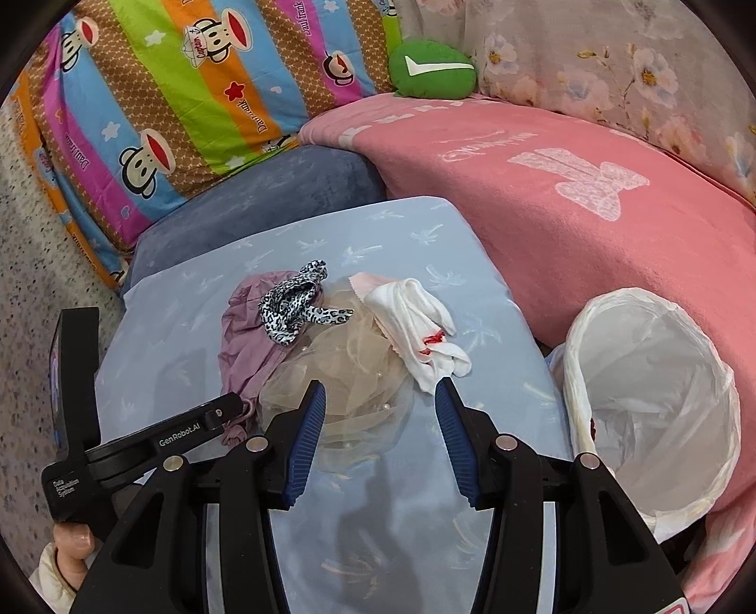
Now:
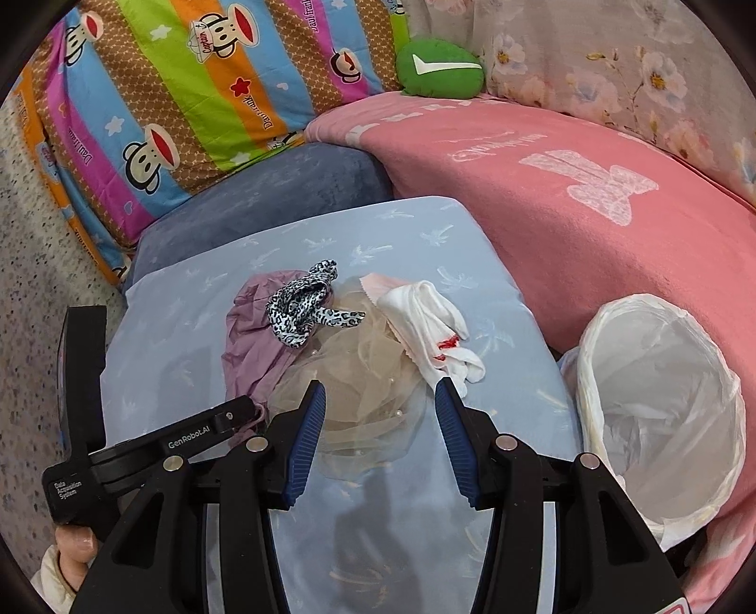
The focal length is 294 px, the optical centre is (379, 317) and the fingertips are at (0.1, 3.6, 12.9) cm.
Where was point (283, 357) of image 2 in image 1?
[274, 355]
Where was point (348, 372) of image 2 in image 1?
[337, 368]
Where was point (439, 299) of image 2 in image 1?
[426, 296]
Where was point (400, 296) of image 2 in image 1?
[385, 293]
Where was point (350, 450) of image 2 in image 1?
[339, 443]
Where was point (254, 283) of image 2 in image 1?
[247, 284]
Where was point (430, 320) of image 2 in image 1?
[416, 316]
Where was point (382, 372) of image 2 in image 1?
[369, 367]
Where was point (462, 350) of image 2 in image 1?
[448, 345]
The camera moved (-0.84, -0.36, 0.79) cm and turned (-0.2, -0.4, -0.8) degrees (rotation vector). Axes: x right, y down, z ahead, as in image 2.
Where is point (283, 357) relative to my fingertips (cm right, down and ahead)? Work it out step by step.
Match in image 1: (274, 355)
Lens distortion: small
Without the rotation = (274, 355) rotated by (0.2, 0.4, 0.8) degrees = (276, 352)
Disparity in x = 276 - 283 = -7 px, too small to triangulate
Depth: about 23.2 cm
Right of the camera: about -8.0 cm
Down from the camera: about 3.3 cm
From the fingertips = (right, down, depth) - fingertips = (-8.0, 3.3, 23.2) - (0.1, 3.6, 12.9) = (-8.1, -0.3, 10.3) cm
Between the fingers? no
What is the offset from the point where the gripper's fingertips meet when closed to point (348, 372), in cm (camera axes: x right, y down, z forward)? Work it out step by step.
Match in image 1: (337, 368)
Lens distortion: small
Without the rotation = (337, 368) rotated by (0.2, 0.4, 0.8) degrees = (338, 366)
Disparity in x = 338 - 348 = -10 px
Pixels from centre = 338 - 379 = -41 px
Depth = (focal length * move right - pixels from centre * move ahead) / disparity = (294 * (-0.84) - (-41) * 0.79) / (-10) = (-246.96 - (-32.39)) / (-10) = -214.57 / (-10) = 21.5 cm
Right of the camera = (x - centre x) * depth / focal length = (348 - 379) * 21.5 / 294 = -2.3 cm
Down from the camera = (y - centre y) * depth / focal length = (372 - 317) * 21.5 / 294 = 4.0 cm
From the fingertips = (right, down, depth) - fingertips = (-2.3, 4.0, 21.5) - (0.1, 3.6, 12.9) = (-2.4, 0.4, 8.6) cm
Between the fingers? no
